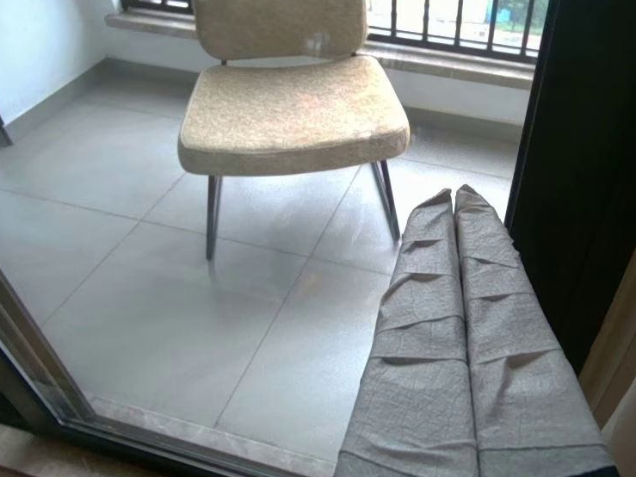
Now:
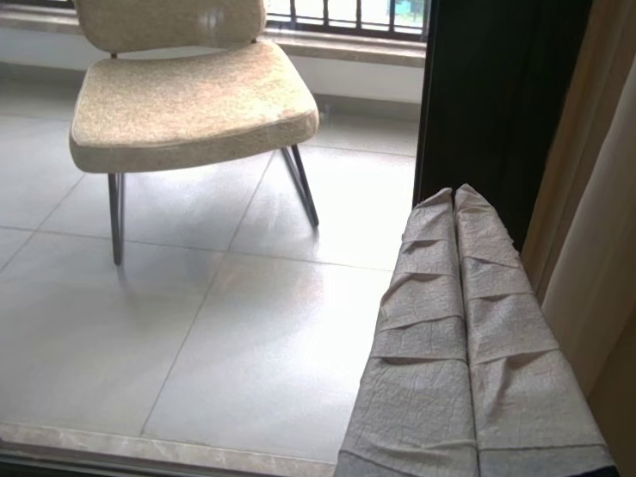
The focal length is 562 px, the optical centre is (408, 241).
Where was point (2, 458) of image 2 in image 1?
[93, 431]
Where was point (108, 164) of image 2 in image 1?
[209, 167]
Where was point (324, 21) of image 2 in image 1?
[423, 36]
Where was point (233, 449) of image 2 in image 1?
[298, 453]
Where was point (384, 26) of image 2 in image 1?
[482, 44]
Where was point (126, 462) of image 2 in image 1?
[199, 451]
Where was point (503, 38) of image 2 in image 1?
[607, 101]
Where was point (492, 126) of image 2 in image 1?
[588, 186]
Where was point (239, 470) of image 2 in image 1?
[302, 475]
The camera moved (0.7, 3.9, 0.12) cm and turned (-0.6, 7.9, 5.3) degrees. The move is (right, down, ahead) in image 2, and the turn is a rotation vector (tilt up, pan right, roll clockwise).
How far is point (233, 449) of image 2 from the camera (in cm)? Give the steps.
Match in image 1: (298, 453)
Lens distortion: small
With the camera's turn undone = (298, 453) rotated by (0.6, -7.9, -5.3) degrees = (236, 467)
Disparity in y = 467 - 449 = 18 px
Pixels from centre = 467 - 241 = 226 px
Depth = (focal length * move down - pixels from centre * move ahead) / disparity = (562 * 3.9 - 226 * 0.12) / 18 = (2191.8 - 27.12) / 18 = 2164.68 / 18 = 120.3 cm
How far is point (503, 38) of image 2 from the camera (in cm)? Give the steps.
Match in image 1: (607, 101)
Lens distortion: small
With the camera's turn undone = (607, 101) rotated by (0.6, -7.9, -5.3) degrees = (511, 86)
Disparity in y = 86 - 38 = 48 px
Pixels from centre = 86 - 241 = -155 px
Depth = (focal length * move down - pixels from centre * move ahead) / disparity = (562 * 3.9 - (-155) * 0.12) / 48 = (2191.8 - (-18.6)) / 48 = 2210.4 / 48 = 46.1 cm
